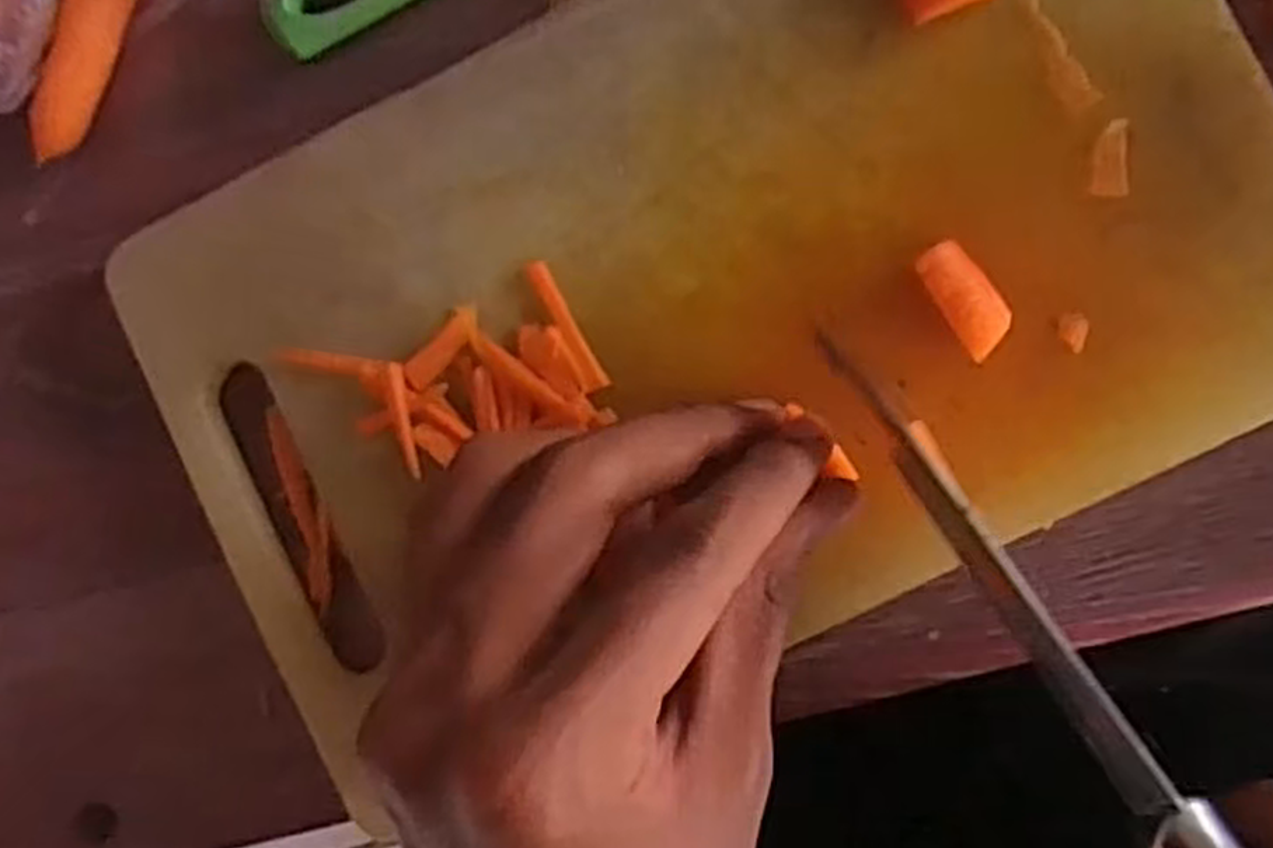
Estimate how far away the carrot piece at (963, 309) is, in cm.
22.5
